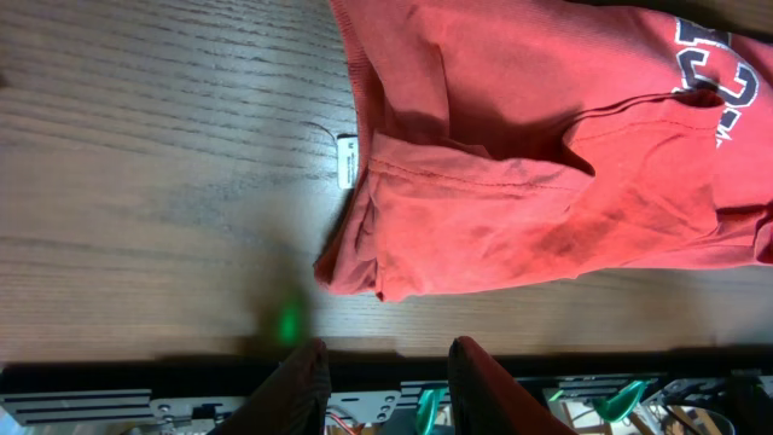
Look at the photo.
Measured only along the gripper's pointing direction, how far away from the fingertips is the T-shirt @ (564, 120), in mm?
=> 116 mm
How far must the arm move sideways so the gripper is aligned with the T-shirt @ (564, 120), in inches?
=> right: 3.3 in
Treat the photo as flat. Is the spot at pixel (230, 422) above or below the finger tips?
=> below
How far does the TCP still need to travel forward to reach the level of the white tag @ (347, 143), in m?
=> 0.122 m
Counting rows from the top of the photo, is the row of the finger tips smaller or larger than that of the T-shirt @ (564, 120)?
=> larger
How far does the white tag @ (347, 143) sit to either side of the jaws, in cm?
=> left: 2.0 cm
